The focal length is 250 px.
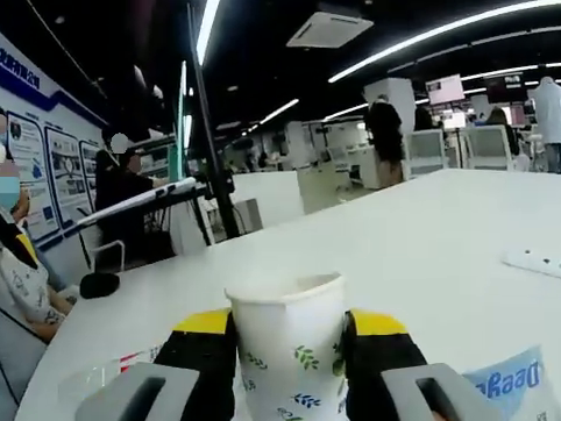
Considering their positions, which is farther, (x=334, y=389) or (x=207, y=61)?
(x=207, y=61)

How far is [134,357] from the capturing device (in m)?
0.122

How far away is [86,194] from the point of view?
2.568m

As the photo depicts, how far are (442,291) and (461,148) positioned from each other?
133.85 inches

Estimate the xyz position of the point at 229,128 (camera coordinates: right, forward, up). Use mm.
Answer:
(-1081, 4955, 1734)

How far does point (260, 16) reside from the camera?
232.1 cm

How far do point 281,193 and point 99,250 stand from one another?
1484 mm

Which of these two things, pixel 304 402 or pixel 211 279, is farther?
pixel 211 279

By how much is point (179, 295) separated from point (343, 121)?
207.23 inches

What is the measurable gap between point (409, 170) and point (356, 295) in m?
2.553

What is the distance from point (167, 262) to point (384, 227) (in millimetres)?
435

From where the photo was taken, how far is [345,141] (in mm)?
4867

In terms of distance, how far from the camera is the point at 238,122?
494.2 centimetres

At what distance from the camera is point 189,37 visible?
500 millimetres

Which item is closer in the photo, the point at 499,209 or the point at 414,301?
the point at 414,301

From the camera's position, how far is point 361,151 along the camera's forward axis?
3.979 meters

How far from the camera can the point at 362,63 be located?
3790 millimetres

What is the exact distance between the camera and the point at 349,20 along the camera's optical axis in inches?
87.33

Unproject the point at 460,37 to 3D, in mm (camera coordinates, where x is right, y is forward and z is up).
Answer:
(3232, 2708, 3126)

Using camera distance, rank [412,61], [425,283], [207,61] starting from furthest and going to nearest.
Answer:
[412,61], [207,61], [425,283]

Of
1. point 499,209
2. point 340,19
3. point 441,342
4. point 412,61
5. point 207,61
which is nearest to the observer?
point 441,342

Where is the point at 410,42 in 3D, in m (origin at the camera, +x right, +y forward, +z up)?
(2.076, 2.883, 2.715)

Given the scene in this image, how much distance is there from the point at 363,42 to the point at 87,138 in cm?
472.4
